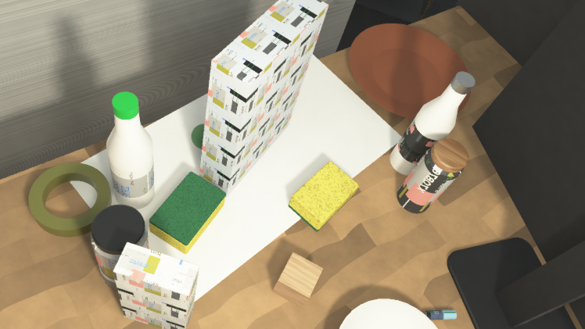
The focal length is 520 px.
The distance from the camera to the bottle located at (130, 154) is 67.2 cm.
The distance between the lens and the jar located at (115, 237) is 61.4 cm.
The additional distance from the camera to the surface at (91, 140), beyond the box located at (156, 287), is 78.9 cm.
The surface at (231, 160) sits 74.5 cm from the camera.
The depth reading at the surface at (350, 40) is 230.5 cm.
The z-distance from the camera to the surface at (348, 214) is 87.1 cm.
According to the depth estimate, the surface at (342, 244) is 83.9 cm from the camera.
